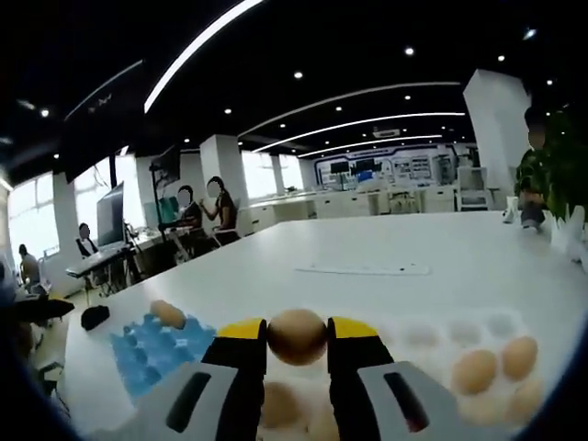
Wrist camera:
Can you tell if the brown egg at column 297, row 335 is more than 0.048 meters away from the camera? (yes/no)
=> yes
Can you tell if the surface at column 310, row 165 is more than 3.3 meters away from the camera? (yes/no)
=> yes
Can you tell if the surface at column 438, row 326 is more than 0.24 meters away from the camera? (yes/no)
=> no
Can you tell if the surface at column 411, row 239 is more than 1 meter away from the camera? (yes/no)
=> no
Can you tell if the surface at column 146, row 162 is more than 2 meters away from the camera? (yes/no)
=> yes
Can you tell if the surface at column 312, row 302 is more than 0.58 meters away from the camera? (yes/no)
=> no
